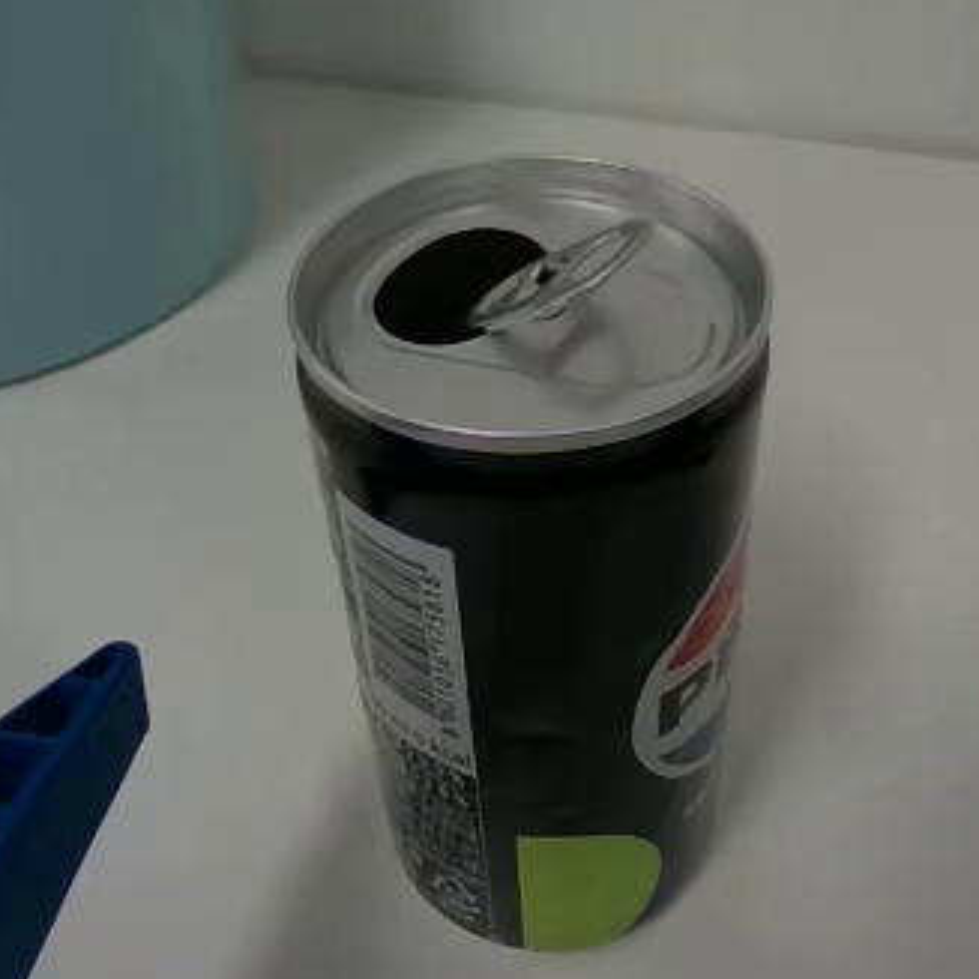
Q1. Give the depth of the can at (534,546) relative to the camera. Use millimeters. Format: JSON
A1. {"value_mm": 117}

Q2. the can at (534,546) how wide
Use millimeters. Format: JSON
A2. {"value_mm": 47}

